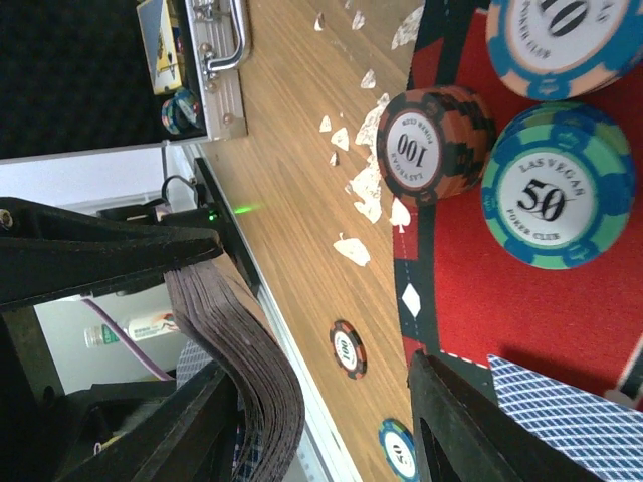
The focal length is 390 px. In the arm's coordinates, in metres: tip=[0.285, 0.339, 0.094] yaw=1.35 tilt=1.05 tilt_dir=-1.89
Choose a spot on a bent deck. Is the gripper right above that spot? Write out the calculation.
Bent deck: pixel (246, 382)
Going straight down, the gripper lands at: (325, 377)
Error right in the picture ≈ -0.002 m
Error up in the picture ≈ 0.005 m
Picture right, in the arm's axes = (cos(yaw), sin(yaw)) = (cos(1.35), sin(1.35)) = (0.219, 0.976)
Picture up, in the arm's axes = (-sin(yaw), cos(yaw)) = (-0.976, 0.219)
Move = error right · picture right + error up · picture up = -0.002 · (0.219, 0.976) + 0.005 · (-0.976, 0.219) = (-0.005, -0.001) m
New position = tip + move = (0.285, 0.339) + (-0.005, -0.001) = (0.280, 0.338) m
Length of the move = √((-0.005)² + (-0.001)²) = 0.005 m
Lined up (within 0.02 m)? 0.005 < 0.02, so yes
